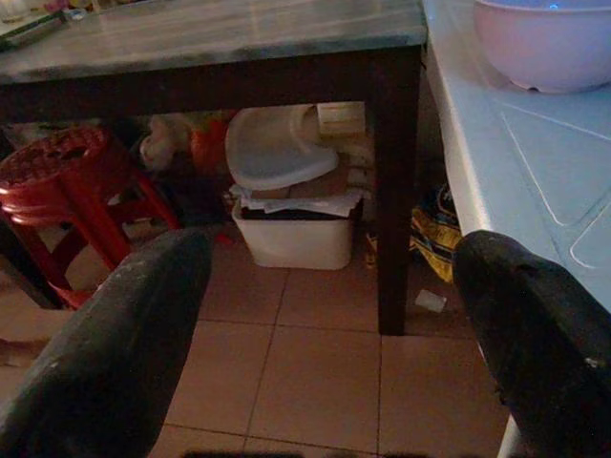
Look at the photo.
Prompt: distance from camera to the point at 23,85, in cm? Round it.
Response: 56 cm.

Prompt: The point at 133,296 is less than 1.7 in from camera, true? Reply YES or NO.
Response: NO.

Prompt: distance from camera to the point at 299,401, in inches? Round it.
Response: 33 in.

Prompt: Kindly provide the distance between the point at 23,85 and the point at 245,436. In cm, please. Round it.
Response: 74 cm.

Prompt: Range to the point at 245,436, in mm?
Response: 801 mm.

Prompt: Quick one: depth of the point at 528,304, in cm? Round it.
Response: 7 cm.

